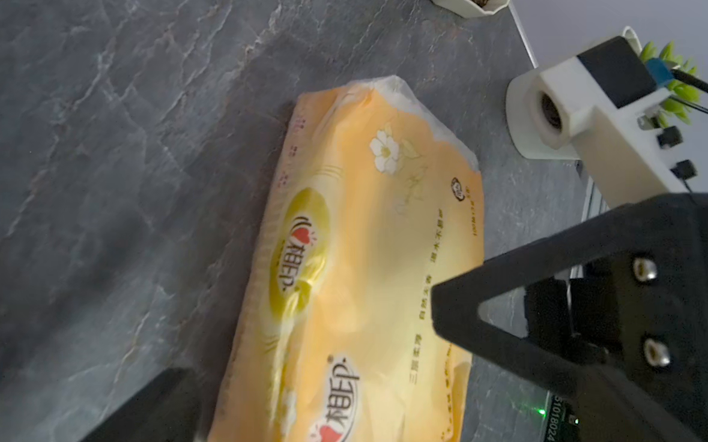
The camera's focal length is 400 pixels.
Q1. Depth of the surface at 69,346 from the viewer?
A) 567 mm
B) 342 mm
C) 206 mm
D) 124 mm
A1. D

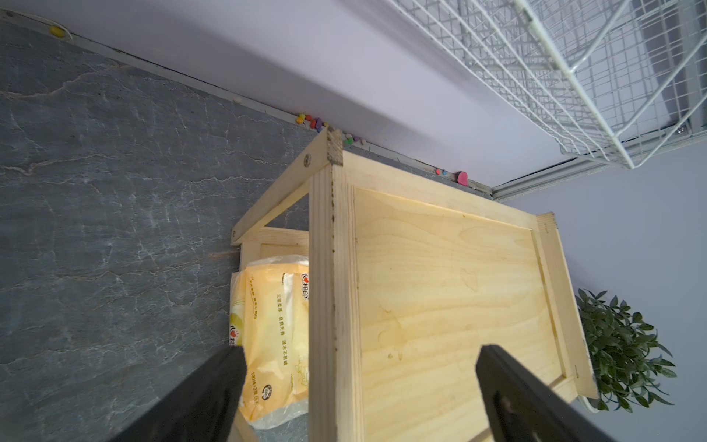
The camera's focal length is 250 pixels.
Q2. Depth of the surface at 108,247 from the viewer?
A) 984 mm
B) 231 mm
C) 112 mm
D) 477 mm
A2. B

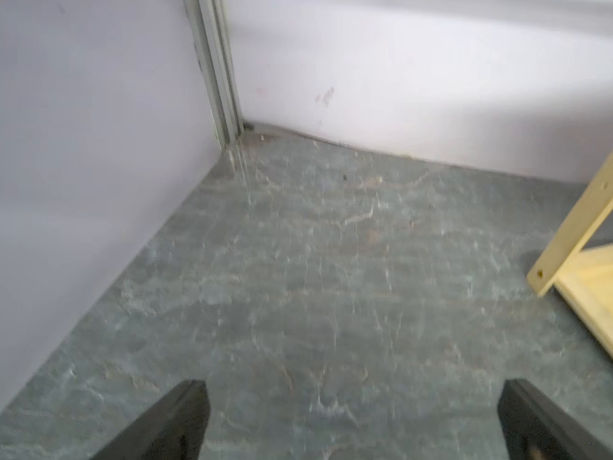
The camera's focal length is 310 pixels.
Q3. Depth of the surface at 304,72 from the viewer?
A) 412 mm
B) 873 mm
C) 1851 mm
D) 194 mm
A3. A

